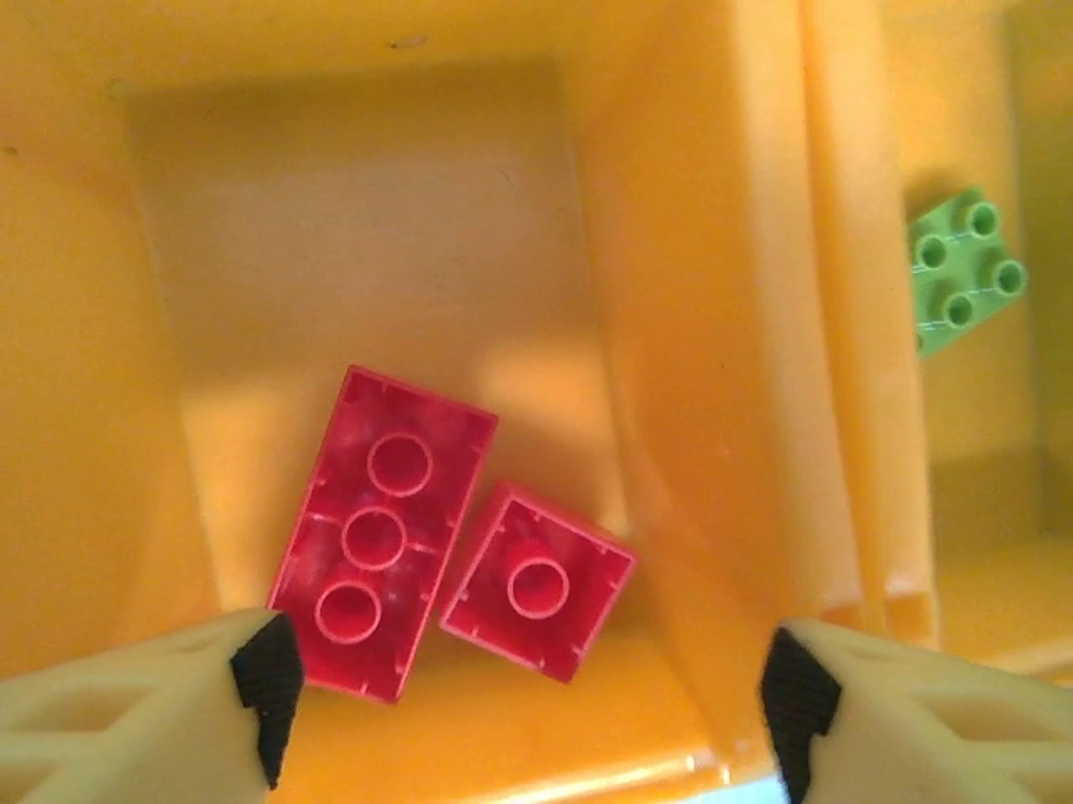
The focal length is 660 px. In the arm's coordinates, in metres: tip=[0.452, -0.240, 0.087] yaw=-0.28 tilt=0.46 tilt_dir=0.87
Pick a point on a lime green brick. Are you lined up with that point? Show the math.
Lime green brick: at (966, 275)
Where the gripper would land: (485, 560)
Offset right in the image ≈ 0.125 m
Offset up in the image ≈ 0.066 m
Image right, in the arm's axes = (cos(yaw), sin(yaw)) = (cos(-0.28), sin(-0.28)) = (0.961, -0.276)
Image up, in the arm's axes = (-sin(yaw), cos(yaw)) = (0.276, 0.961)
Move = offset right · image right + offset up · image up = 0.125 · (0.961, -0.276) + 0.066 · (0.276, 0.961) = (0.138, 0.029) m
Target = tip + move = (0.452, -0.240) + (0.138, 0.029) = (0.590, -0.211) m
Distance to move = √(0.138² + 0.029²) = 0.141 m
Lined up (within 0.02 m)? 0.141 ≥ 0.02, so no
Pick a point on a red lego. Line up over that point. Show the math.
Red lego: at (404, 451)
Where the gripper would land: (485, 560)
Offset right in the image ≈ -0.017 m
Offset up in the image ≈ 0.023 m
Image right, in the arm's axes = (cos(yaw), sin(yaw)) = (cos(-0.28), sin(-0.28)) = (0.961, -0.276)
Image up, in the arm's axes = (-sin(yaw), cos(yaw)) = (0.276, 0.961)
Move = offset right · image right + offset up · image up = -0.017 · (0.961, -0.276) + 0.023 · (0.276, 0.961) = (-0.010, 0.027) m
Target = tip + move = (0.452, -0.240) + (-0.010, 0.027) = (0.442, -0.213) m
Distance to move = √((-0.010)² + 0.027²) = 0.029 m
Lined up before moving (within 0.02 m)? 0.029 ≥ 0.02, so no
